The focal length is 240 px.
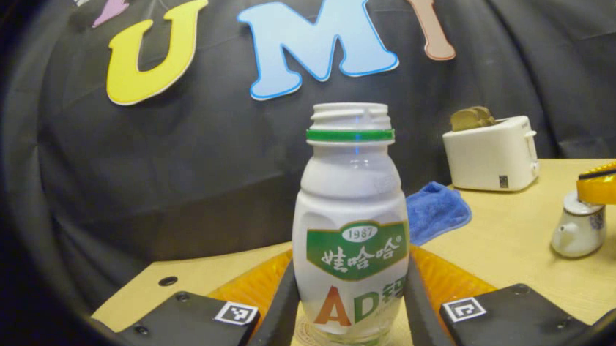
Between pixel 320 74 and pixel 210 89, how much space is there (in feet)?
0.91

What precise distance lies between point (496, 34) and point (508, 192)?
70.4cm

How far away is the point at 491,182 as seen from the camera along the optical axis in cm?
44.0

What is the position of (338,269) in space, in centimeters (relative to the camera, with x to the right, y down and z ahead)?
(1.1, 4.7, 9.4)

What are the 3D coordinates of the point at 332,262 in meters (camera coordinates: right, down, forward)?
(0.009, 0.043, 0.094)

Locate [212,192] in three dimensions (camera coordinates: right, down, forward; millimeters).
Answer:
(-241, 61, 557)

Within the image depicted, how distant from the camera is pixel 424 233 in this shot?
15.74 inches

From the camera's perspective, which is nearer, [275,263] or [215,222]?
[275,263]

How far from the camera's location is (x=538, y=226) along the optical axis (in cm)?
23.7

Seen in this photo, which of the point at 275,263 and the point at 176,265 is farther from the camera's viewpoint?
the point at 176,265

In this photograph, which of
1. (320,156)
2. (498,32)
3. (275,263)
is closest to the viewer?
(320,156)

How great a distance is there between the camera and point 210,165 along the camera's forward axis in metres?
0.55

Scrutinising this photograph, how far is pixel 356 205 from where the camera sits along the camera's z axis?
3.56 inches

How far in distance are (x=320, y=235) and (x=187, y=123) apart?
0.55 m

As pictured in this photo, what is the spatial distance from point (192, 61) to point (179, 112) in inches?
5.96

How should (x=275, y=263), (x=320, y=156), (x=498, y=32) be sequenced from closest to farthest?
1. (x=320, y=156)
2. (x=275, y=263)
3. (x=498, y=32)

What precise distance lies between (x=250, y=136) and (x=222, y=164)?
0.342 ft

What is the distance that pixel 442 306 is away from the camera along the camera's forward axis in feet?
0.21

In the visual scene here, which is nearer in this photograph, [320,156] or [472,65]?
[320,156]

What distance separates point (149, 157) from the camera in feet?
1.73

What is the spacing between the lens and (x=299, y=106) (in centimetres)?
54.2

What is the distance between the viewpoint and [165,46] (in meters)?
0.48

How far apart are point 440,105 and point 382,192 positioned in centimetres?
65.0
